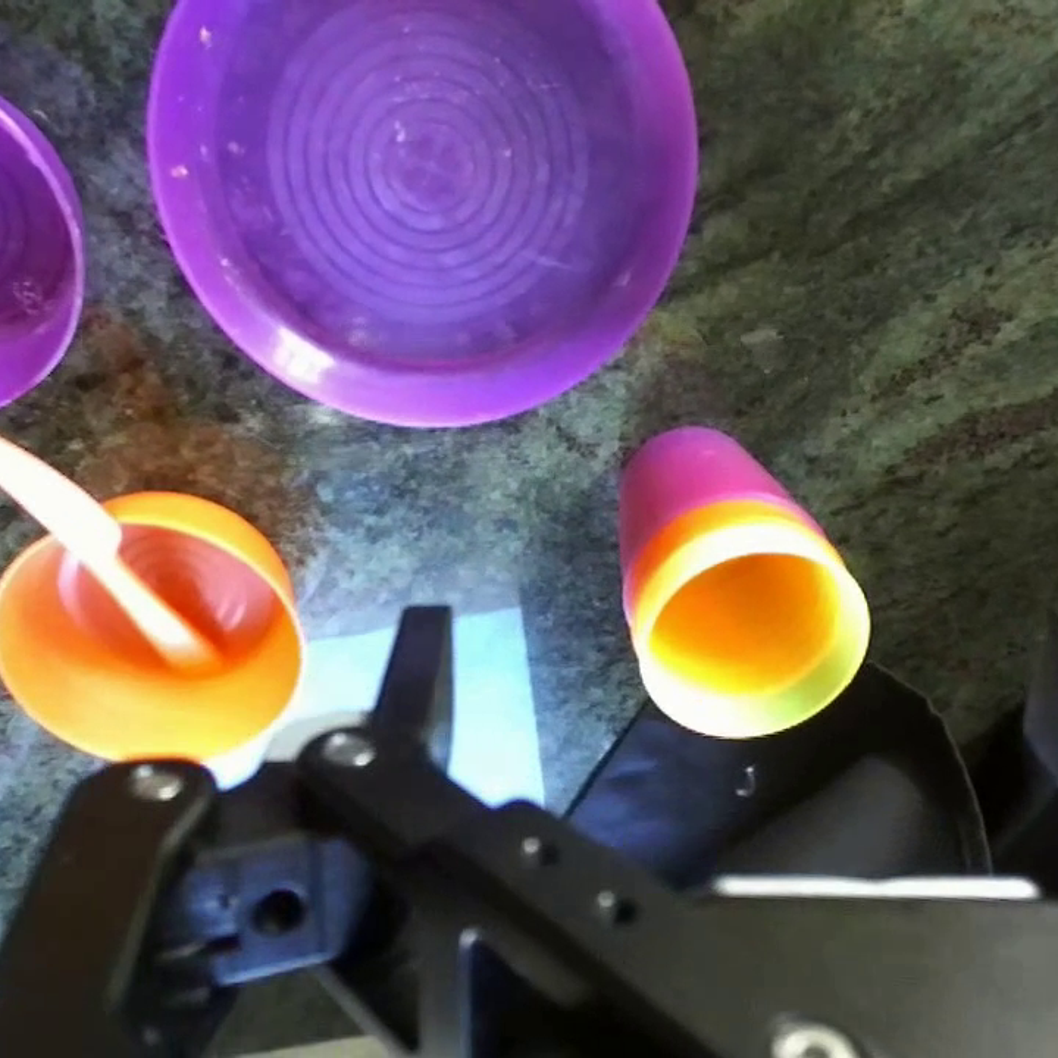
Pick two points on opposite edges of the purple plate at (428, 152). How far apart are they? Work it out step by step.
True size ≈ 18.4 cm
Edge pixels: (160, 213), (689, 213)
Size in pixels = 689 - 160 = 529 px
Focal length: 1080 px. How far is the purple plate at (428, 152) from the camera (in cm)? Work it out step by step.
Depth = focal length * true size / size in pixels = 1080 * 18.4 / 529 = 37.6 cm
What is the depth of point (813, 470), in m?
0.461
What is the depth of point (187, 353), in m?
0.415
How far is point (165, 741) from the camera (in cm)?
46.0
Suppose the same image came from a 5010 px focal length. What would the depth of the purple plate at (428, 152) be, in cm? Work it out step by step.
Depth = focal length * true size / size in pixels = 5010 * 18.4 / 529 = 174.3 cm
